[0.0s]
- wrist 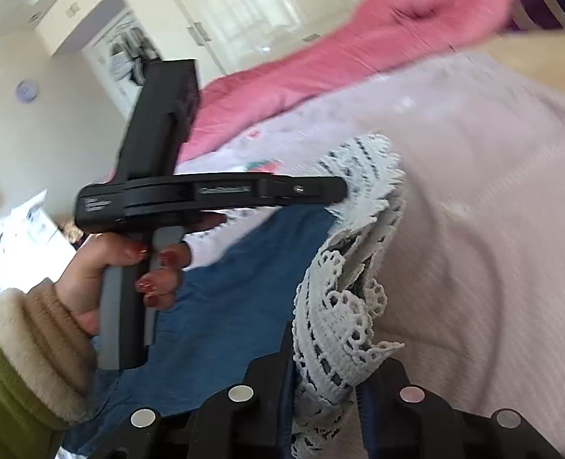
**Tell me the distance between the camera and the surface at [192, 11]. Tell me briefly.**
2.229 metres or so.

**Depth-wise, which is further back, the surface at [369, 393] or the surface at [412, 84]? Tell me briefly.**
The more distant is the surface at [412, 84].

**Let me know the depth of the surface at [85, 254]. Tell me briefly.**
Somewhere near 0.188 metres.

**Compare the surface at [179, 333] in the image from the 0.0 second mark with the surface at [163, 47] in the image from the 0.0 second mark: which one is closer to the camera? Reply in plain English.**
the surface at [179, 333] in the image from the 0.0 second mark

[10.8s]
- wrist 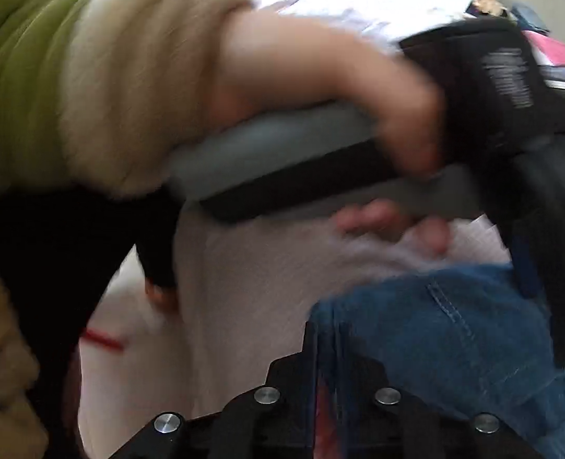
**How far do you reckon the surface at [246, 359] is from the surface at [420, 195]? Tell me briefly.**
I'd say 0.122 metres.

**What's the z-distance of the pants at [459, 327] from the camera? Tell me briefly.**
Approximately 0.134 metres.

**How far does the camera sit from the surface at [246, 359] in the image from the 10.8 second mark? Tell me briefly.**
0.163 metres, roughly.

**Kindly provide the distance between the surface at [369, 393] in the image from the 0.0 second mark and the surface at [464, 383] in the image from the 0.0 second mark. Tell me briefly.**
approx 0.108 metres

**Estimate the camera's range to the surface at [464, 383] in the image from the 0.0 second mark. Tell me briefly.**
It's 0.141 metres away.

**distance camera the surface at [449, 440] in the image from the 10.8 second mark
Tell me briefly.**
0.054 metres.

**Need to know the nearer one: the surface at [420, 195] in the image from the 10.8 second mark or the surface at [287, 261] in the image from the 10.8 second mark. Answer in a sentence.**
It looks like the surface at [420, 195] in the image from the 10.8 second mark is nearer.

